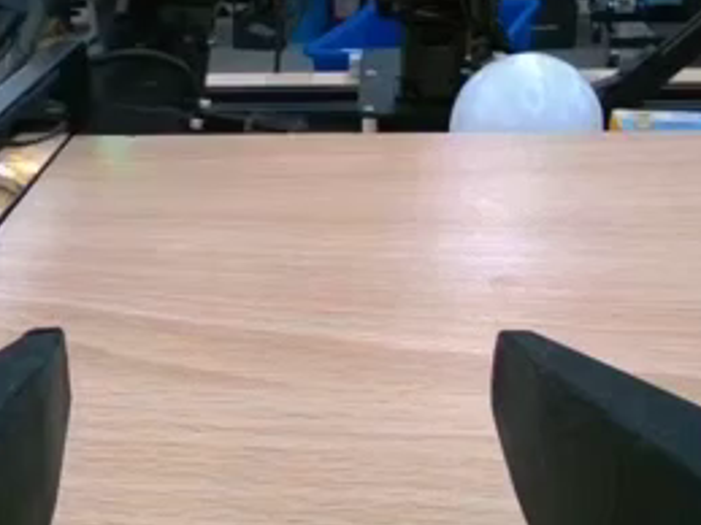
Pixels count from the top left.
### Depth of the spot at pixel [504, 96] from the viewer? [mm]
359 mm

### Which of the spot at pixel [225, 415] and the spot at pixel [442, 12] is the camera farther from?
the spot at pixel [442, 12]

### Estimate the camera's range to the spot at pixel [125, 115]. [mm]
422 mm

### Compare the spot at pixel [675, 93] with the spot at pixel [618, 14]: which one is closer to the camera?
the spot at pixel [675, 93]

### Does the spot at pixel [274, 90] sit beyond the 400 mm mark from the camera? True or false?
true

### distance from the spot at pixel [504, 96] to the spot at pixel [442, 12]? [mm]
373 mm

